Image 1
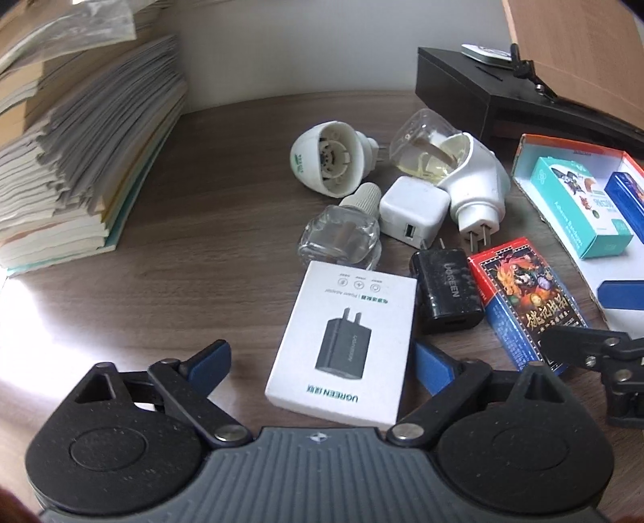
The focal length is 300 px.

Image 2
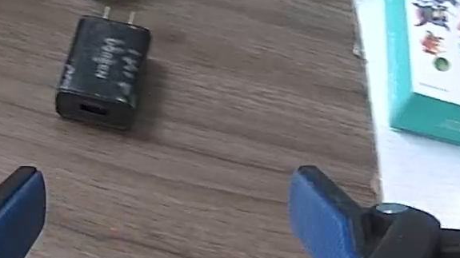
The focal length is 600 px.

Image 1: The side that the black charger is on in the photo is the right.
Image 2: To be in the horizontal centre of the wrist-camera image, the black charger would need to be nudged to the right.
